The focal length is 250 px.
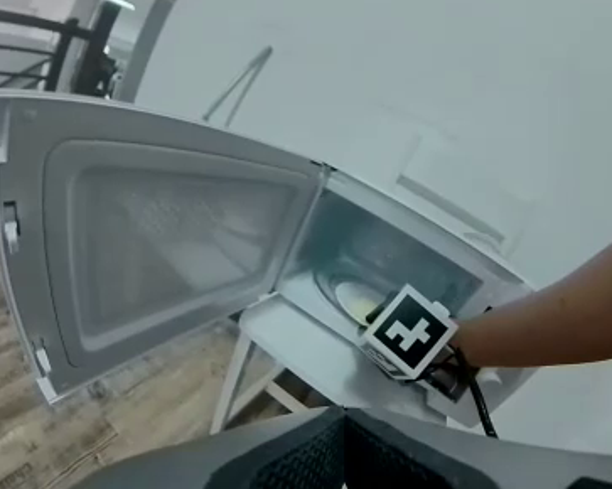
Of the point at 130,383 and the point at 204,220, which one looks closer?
the point at 204,220

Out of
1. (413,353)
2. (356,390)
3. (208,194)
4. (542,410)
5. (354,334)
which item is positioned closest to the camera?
(413,353)

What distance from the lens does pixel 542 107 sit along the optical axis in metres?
0.453

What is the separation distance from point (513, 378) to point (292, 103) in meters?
0.848

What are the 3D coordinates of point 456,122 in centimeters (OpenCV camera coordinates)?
(36.6, -32.2, 55.9)

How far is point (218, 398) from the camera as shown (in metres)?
0.634

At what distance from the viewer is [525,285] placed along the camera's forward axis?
10.29 inches

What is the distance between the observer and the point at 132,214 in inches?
6.86

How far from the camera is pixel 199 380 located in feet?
2.184

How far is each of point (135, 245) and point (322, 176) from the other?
0.259 metres

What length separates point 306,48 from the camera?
706mm

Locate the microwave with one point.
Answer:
[403, 252]

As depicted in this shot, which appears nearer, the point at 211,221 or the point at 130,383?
the point at 211,221

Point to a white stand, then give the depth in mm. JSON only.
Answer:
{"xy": [277, 353], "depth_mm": 346}

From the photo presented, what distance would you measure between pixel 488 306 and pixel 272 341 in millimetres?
319

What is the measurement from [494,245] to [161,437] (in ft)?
3.096

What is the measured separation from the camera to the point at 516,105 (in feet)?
1.587

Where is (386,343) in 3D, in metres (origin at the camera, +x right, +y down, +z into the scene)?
(0.071, 0.087, 0.207)

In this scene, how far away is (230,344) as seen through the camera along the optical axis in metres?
0.834
